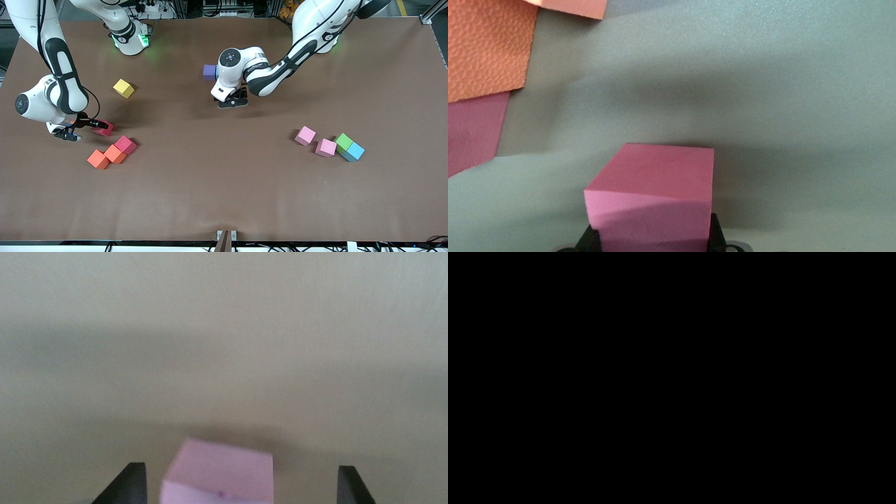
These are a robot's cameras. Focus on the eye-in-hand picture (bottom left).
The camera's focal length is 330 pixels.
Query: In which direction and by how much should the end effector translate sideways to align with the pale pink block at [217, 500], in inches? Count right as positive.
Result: -0.6
